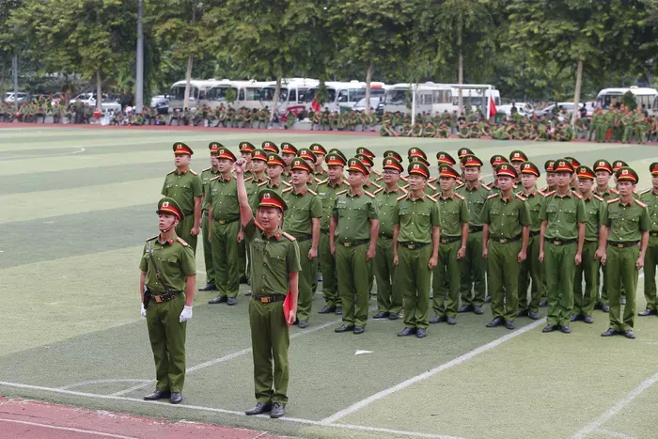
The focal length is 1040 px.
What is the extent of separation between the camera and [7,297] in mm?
12891

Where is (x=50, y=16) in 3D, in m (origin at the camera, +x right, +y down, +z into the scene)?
(-14.73, -10.73, 55.06)

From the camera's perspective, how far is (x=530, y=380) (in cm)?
954

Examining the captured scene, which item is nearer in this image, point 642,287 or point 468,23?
point 642,287

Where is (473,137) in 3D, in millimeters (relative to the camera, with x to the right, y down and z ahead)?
(5923, -3357, 42781)

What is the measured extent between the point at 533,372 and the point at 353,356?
69.8 inches

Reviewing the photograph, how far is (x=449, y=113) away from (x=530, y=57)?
4854mm

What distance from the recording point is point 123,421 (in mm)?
8352

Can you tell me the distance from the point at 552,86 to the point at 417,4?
82.5ft

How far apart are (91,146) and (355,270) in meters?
27.1

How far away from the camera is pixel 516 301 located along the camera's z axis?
11727mm

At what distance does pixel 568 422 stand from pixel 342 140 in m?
33.3

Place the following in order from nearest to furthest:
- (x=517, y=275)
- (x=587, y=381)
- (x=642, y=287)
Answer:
1. (x=587, y=381)
2. (x=517, y=275)
3. (x=642, y=287)

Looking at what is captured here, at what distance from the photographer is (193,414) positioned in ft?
27.9

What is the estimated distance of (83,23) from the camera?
5456cm

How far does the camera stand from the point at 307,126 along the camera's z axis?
52781 mm

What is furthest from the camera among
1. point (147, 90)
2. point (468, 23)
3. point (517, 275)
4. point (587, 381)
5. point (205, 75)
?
point (205, 75)

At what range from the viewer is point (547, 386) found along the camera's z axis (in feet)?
30.6

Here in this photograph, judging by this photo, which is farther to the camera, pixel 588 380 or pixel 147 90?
pixel 147 90

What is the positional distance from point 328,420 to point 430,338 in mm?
3027

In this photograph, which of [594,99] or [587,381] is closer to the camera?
[587,381]

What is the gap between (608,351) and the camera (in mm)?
10617

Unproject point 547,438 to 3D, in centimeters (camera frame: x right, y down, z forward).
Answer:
(167, 167, 797)
